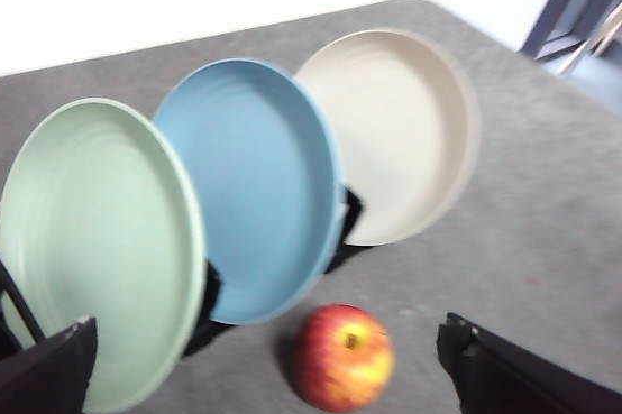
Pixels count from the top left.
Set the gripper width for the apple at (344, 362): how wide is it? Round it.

3 inches

